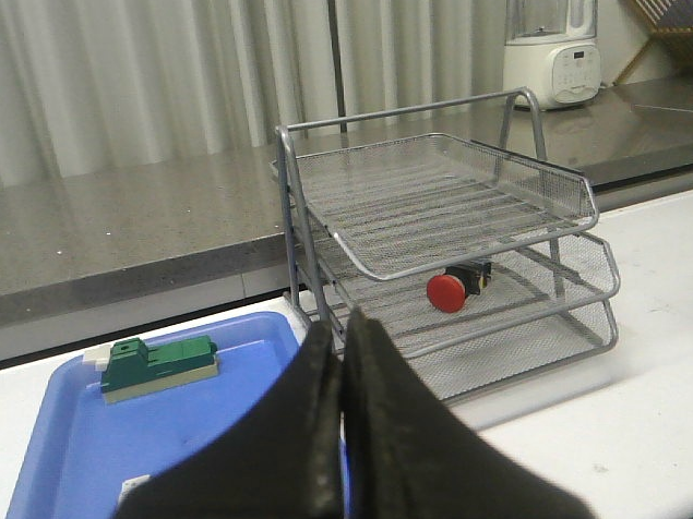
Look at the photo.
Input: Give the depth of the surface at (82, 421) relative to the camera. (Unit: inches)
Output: Approximately 21.9 inches.
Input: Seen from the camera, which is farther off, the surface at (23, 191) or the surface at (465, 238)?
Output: The surface at (23, 191).
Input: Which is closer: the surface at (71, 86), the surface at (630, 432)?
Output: The surface at (630, 432).
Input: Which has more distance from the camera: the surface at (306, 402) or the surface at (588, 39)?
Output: The surface at (588, 39).
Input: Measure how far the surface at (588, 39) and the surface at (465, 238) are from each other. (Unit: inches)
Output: Approximately 45.8 inches.
